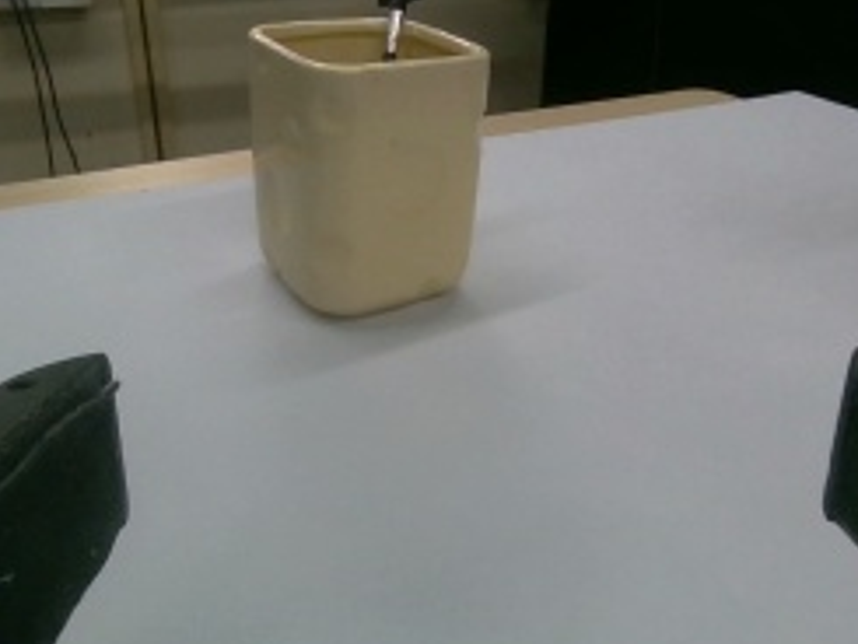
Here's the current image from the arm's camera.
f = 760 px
(1) the cream square cup, width
(in millimeters) Return JSON.
Solution: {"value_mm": 93}
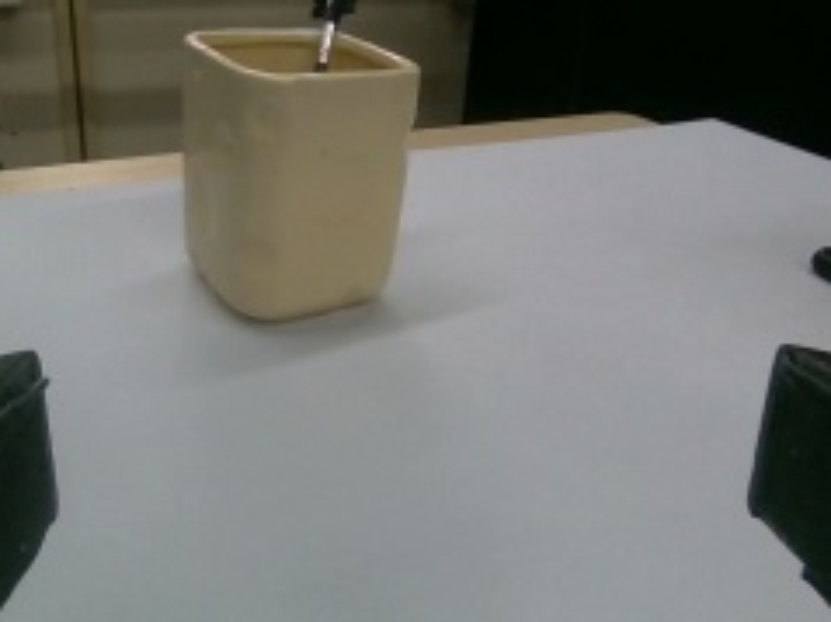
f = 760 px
(2) the cup, width
(in millimeters) Return JSON.
Solution: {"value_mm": 95}
